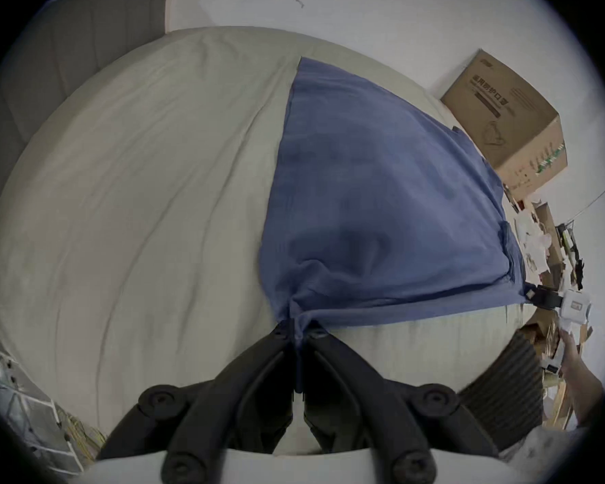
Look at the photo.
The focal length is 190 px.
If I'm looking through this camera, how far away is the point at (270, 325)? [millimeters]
123
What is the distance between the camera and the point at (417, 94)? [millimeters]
505
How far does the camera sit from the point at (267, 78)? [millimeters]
224
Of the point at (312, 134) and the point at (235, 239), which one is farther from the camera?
point at (312, 134)
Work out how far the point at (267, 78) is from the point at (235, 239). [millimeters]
264
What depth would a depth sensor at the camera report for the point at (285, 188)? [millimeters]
153
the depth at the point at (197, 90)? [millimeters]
176
